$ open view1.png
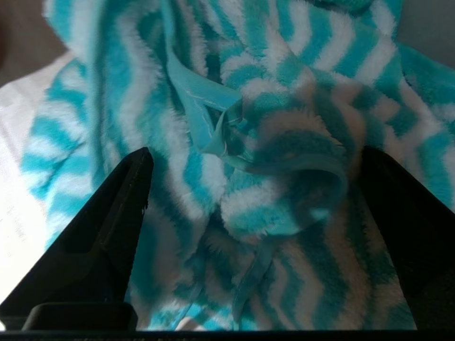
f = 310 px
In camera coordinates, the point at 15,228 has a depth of eighteen centimetres.
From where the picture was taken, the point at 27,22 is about eighteen centimetres away.
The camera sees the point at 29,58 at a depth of eighteen centimetres.
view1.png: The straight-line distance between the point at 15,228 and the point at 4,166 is four centimetres.
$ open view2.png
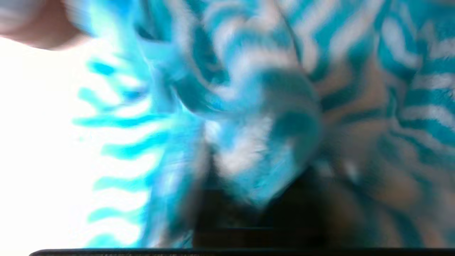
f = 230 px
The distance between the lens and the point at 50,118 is twenty centimetres.
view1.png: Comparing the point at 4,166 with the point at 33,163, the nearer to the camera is the point at 33,163.
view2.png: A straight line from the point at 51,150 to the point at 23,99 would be six centimetres long.
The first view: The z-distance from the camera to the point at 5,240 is eighteen centimetres.
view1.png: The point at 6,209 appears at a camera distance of eighteen centimetres.
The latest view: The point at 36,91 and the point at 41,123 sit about three centimetres from each other.
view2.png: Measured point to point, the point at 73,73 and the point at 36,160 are eight centimetres apart.
